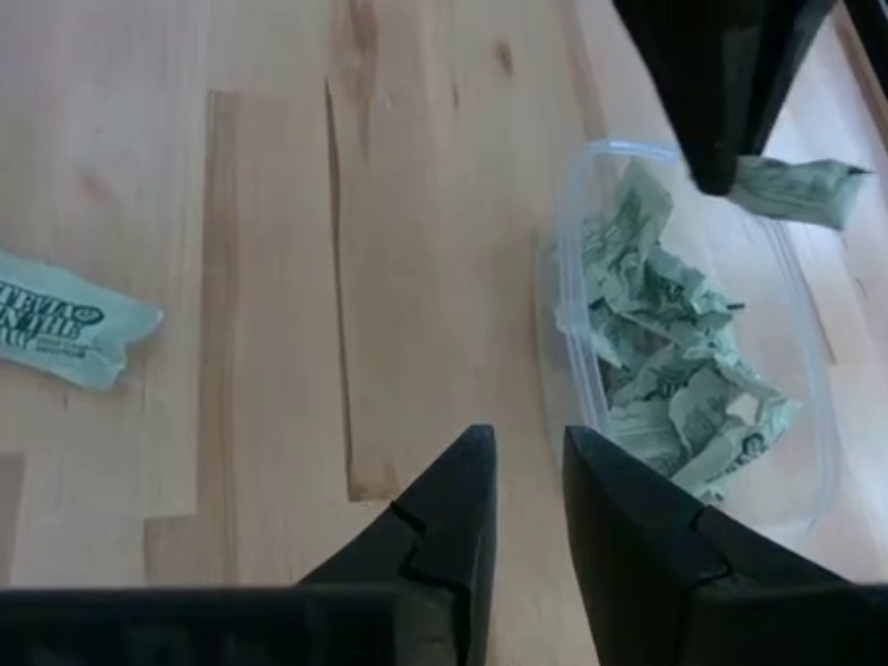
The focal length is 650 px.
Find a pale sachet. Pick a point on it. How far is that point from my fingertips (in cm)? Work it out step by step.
Where the fingertips would meet: pixel (545, 460), depth ≈ 10.9 cm
Pale sachet: pixel (6, 304), depth ≈ 18.0 cm
Forward = object depth - fingertip depth = 18.0 - 10.9 = 7.1 cm
Right of the fingertips ≈ -14.5 cm
Down from the fingertips ≈ -3.2 cm
Distance = √(forward² + right² + down²) = √(7.1² + (-14.5)² + (-3.2)²) = 16.5 cm
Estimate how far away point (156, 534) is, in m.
0.178
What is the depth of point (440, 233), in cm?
25.0
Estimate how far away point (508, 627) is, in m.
0.203
